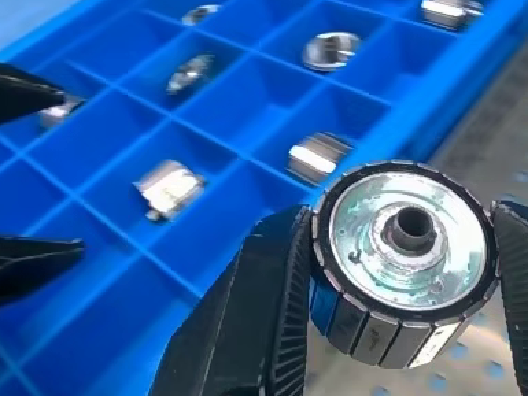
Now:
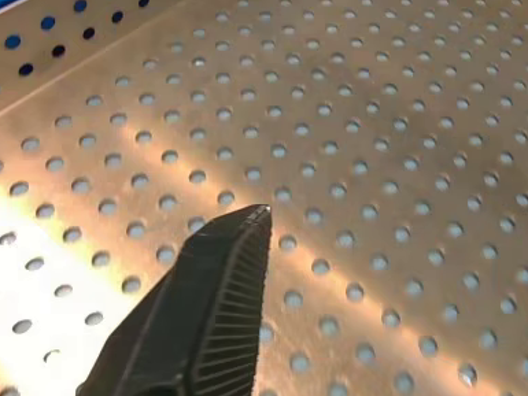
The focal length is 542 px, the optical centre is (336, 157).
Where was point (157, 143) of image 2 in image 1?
out of view
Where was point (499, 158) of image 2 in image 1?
out of view
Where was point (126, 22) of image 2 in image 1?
hidden
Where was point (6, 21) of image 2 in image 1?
hidden
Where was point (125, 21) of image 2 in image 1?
hidden
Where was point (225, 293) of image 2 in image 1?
on the gripper
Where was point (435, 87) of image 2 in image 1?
out of view
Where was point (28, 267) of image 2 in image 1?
out of view
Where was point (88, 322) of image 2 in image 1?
out of view
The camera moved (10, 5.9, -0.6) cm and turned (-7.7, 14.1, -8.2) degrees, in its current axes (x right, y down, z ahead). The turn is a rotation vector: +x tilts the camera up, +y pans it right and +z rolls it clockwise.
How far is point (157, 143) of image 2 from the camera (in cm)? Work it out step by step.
Match in image 1: out of view, so can't triangulate
Estimated depth ≈ 22.8 cm
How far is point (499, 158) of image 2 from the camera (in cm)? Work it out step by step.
Match in image 1: out of view, so can't triangulate
Estimated depth ≈ 24.4 cm
